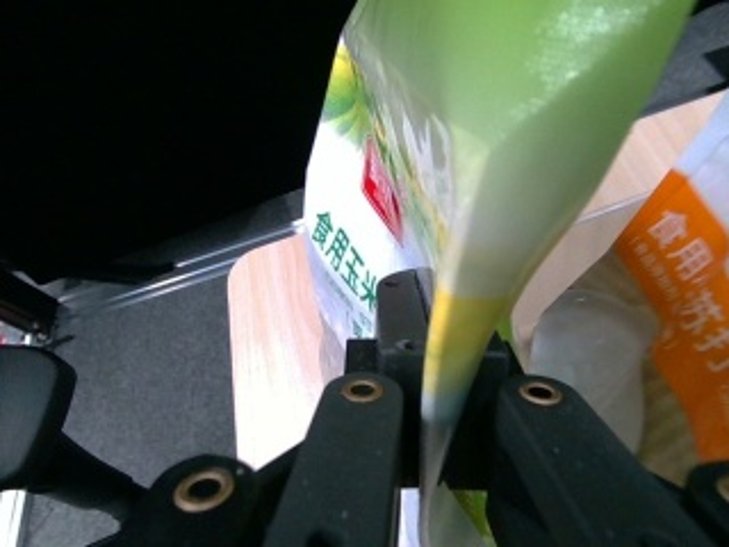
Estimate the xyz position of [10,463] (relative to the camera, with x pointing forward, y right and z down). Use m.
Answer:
(0.287, -0.204, 0.110)

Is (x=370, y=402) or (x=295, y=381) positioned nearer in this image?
(x=370, y=402)

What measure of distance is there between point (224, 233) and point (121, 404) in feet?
1.510

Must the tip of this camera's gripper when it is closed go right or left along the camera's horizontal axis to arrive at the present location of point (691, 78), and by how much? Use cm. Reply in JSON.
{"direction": "right", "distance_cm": 78.2}

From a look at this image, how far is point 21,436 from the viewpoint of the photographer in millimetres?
295

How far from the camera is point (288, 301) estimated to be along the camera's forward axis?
1.149ft

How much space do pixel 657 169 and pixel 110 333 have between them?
119.1cm

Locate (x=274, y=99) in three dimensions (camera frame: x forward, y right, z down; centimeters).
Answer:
(83.4, -15.1, -29.3)

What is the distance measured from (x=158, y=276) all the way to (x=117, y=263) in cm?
9.9

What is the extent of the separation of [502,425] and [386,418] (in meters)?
0.017

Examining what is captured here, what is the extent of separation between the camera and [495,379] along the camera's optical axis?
76mm

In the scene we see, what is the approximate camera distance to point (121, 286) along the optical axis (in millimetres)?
1256

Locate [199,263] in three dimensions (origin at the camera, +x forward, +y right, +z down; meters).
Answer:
(1.239, -0.410, -0.025)

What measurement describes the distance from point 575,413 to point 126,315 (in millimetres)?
1292

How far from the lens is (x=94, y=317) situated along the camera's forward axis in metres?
1.218

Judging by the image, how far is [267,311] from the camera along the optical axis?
1.151ft

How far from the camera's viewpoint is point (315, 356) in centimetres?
32.5

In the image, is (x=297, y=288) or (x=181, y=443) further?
(x=181, y=443)

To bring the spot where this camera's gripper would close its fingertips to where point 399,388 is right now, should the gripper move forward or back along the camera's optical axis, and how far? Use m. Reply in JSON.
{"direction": "back", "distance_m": 0.040}

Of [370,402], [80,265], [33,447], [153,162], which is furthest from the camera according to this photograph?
[80,265]

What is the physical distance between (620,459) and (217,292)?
118.8 cm

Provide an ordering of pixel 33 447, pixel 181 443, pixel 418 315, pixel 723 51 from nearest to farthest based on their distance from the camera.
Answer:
pixel 418 315 < pixel 33 447 < pixel 181 443 < pixel 723 51

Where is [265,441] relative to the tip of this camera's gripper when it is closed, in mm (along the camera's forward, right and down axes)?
(191, -71, 96)

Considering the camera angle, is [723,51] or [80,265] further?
[723,51]

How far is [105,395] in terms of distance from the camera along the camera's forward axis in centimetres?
109.6

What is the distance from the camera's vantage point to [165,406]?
41.41 inches

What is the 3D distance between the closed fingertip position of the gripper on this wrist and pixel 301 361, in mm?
225
